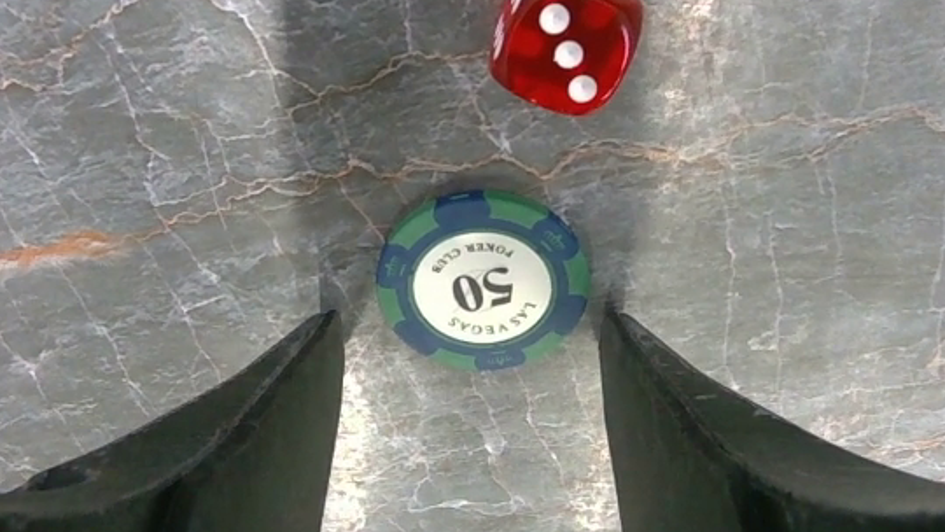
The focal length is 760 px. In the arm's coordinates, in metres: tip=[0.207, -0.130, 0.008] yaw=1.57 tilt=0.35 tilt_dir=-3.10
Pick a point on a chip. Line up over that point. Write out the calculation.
Chip: at (482, 268)
Spot straight below the gripper: (471, 329)
Error right in the image ~ 0.002 m
Error up in the image ~ 0.016 m
Image right, in the arm's axes = (cos(yaw), sin(yaw)) = (cos(1.57), sin(1.57)) = (0.001, 1.000)
Image up, in the arm's axes = (-sin(yaw), cos(yaw)) = (-1.000, 0.001)
Move = error right * image right + error up * image up = 0.002 * (0.001, 1.000) + 0.016 * (-1.000, 0.001) = (-0.016, 0.002) m
New position = tip + move = (0.207, -0.130) + (-0.016, 0.002) = (0.191, -0.128) m
Length of the move = sqrt((-0.016)**2 + 0.002**2) = 0.016 m
Lined up to begin with (within 0.02 m)? 0.016 < 0.02, so yes
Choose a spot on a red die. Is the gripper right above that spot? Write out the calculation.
Red die: at (569, 23)
Spot straight below the gripper: (471, 329)
Error right in the image ~ 0.014 m
Error up in the image ~ 0.065 m
Image right, in the arm's axes = (cos(yaw), sin(yaw)) = (cos(1.57), sin(1.57)) = (0.001, 1.000)
Image up, in the arm's axes = (-sin(yaw), cos(yaw)) = (-1.000, 0.001)
Move = error right * image right + error up * image up = 0.014 * (0.001, 1.000) + 0.065 * (-1.000, 0.001) = (-0.065, 0.014) m
New position = tip + move = (0.207, -0.130) + (-0.065, 0.014) = (0.142, -0.116) m
Length of the move = sqrt((-0.065)**2 + 0.014**2) = 0.066 m
Lined up (within 0.02 m)? 0.066 >= 0.02, so no
